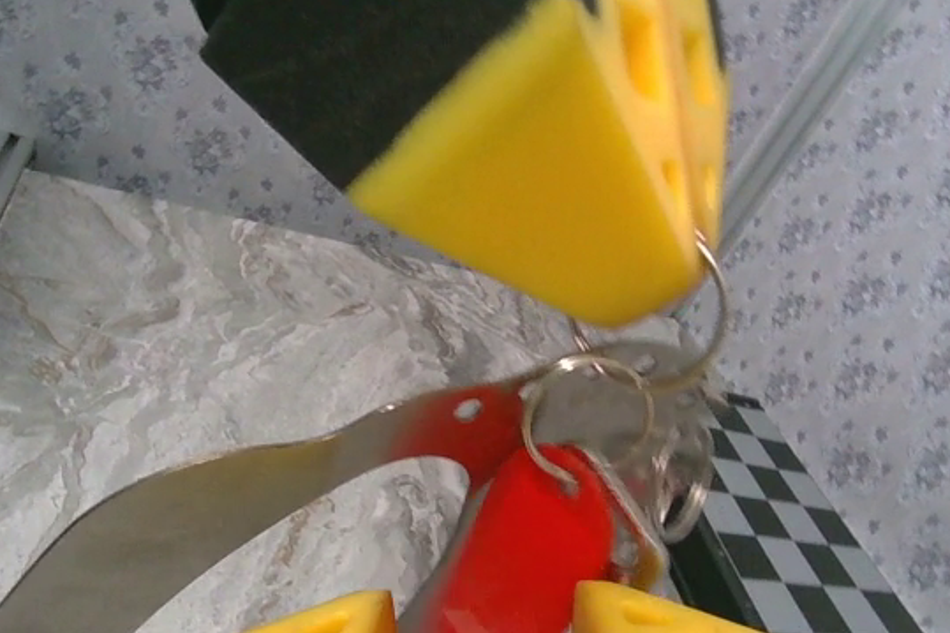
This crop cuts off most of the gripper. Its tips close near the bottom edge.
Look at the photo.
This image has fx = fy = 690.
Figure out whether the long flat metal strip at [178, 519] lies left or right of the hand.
Left

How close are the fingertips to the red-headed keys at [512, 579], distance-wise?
About 0.4 in

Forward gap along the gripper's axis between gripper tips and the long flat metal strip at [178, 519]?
About 0.4 in

